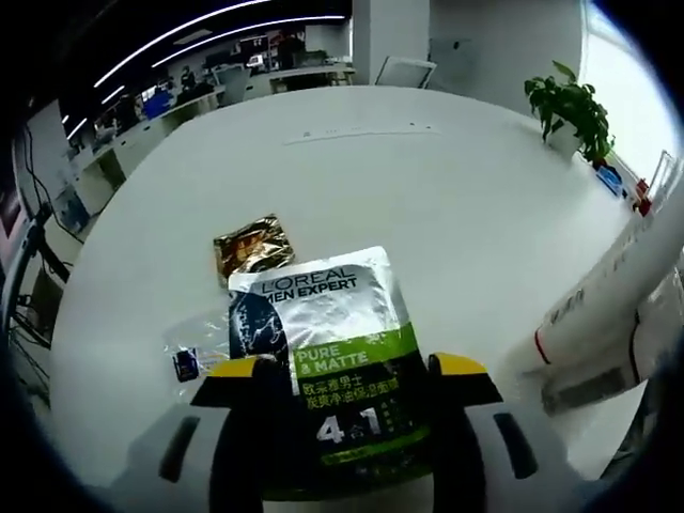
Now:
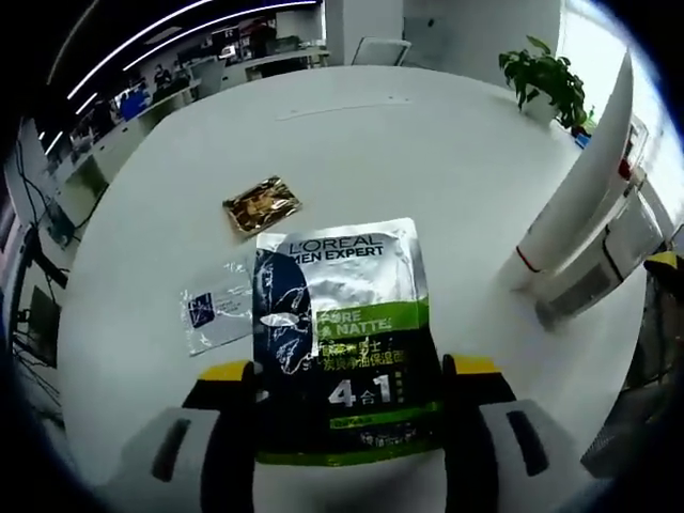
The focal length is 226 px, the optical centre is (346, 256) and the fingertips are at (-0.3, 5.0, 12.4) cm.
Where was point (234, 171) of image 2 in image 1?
[235, 199]
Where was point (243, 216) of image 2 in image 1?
[232, 261]
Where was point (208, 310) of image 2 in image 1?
[193, 366]
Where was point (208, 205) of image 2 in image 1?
[202, 240]
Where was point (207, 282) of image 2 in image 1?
[192, 334]
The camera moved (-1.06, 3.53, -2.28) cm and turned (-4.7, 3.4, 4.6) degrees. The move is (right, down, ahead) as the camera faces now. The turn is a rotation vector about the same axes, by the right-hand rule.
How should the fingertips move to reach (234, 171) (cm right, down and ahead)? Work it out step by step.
Match in image 1: (235, 199)
Lens distortion: too large to triangulate
Estimated depth ≈ 23.4 cm
Right of the camera ≈ -13.4 cm
Down from the camera ≈ -10.2 cm
From the fingertips = (right, down, depth) - fingertips = (-13.4, -10.2, 23.4) - (-0.3, 5.0, 12.4) = (-13.1, -15.2, 11.0) cm
Between the fingers? no
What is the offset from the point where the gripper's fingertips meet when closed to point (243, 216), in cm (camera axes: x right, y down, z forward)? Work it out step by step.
Match in image 1: (232, 261)
Lens distortion: too large to triangulate
Estimated depth ≈ 18.8 cm
Right of the camera ≈ -9.4 cm
Down from the camera ≈ -3.6 cm
From the fingertips = (right, down, depth) - fingertips = (-9.4, -3.6, 18.8) - (-0.3, 5.0, 12.4) = (-9.1, -8.6, 6.4) cm
Between the fingers? no
